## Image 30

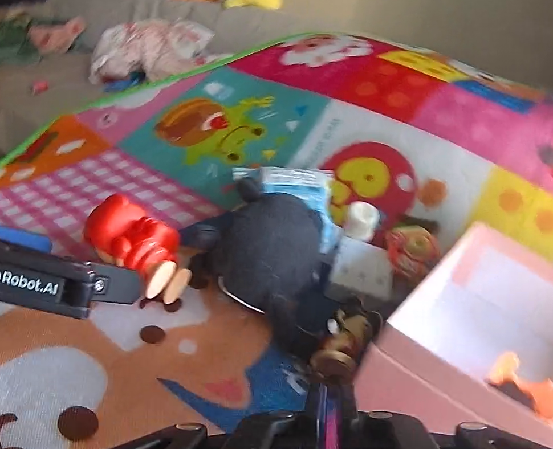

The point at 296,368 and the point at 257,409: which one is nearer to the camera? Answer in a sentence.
For the point at 296,368 versus the point at 257,409, closer to the camera is the point at 257,409.
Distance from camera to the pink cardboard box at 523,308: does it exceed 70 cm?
No.
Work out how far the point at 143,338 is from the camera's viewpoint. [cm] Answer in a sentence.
The point at 143,338 has a depth from the camera of 25.1 cm.
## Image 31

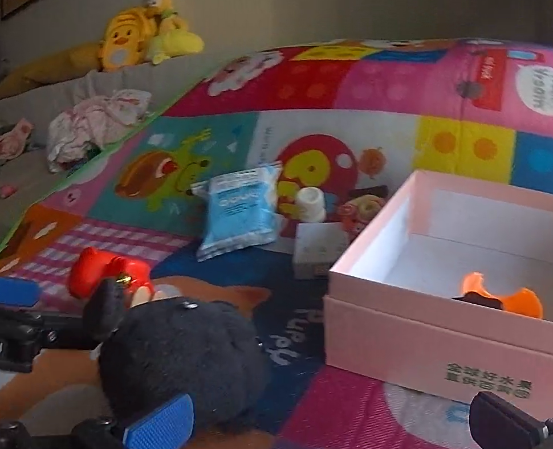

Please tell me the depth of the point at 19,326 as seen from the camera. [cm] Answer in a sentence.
From where the picture was taken, the point at 19,326 is about 15.8 cm away.
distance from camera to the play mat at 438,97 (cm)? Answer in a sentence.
The z-distance from the camera to the play mat at 438,97 is 41.5 cm.
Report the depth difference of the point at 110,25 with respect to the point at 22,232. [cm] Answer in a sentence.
The range offset of the point at 110,25 beyond the point at 22,232 is 96.5 cm.
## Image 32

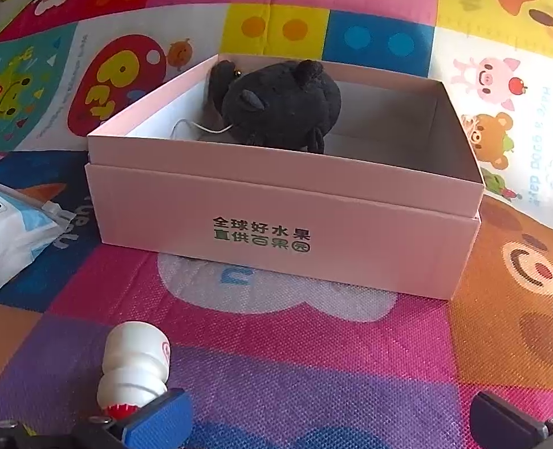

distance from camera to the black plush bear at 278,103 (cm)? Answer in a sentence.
The range from the camera to the black plush bear at 278,103 is 29.9 cm.
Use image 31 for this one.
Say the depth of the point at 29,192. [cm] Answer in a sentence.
The distance from the camera to the point at 29,192 comes out to 108.5 cm.
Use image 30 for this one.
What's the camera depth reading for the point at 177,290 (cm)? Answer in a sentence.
Looking through the camera, the point at 177,290 is about 28.2 cm away.
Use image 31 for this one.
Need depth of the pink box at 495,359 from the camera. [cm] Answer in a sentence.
The estimated depth of the pink box at 495,359 from the camera is 18.8 cm.
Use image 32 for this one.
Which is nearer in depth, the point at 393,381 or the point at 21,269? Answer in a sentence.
Checking the point at 393,381 against the point at 21,269, the one with less depth is the point at 393,381.
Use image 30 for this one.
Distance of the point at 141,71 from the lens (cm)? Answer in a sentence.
The distance between the lens and the point at 141,71 is 111.3 cm.
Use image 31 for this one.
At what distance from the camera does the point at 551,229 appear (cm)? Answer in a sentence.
The distance from the camera to the point at 551,229 comes out to 31.9 cm.
